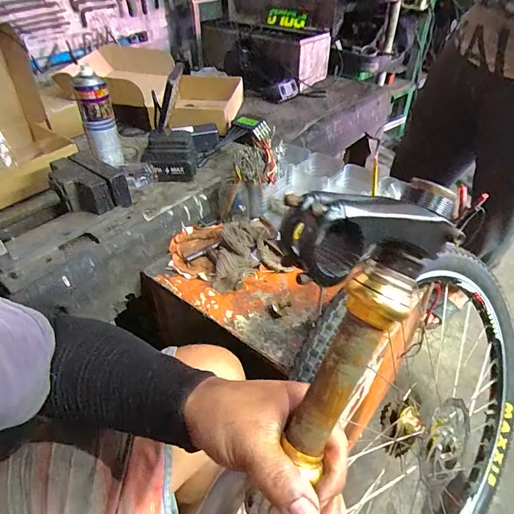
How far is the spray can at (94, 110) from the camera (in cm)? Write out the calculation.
Endpoints: (84, 65), (111, 166)
Physical span ≈ 21.8 cm
Apparent span = √((111 − 84)² + (166 − 65)²) = 105 px
Focal length ≈ 390 px
Distance from the camera = focal length × physical span / apparent span = 390 × 21.8 / 105 = 81.0 cm
